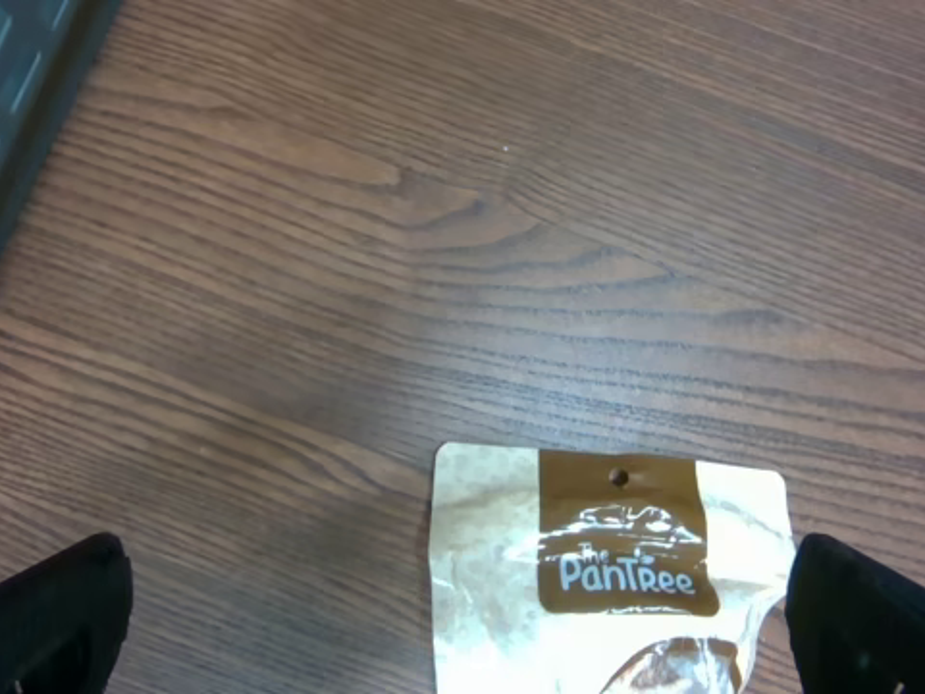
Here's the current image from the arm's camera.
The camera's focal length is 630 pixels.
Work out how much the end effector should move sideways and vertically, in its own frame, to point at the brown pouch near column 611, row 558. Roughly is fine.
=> 6 centimetres right and 11 centimetres down
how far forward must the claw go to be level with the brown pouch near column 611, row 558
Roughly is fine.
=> about 11 centimetres
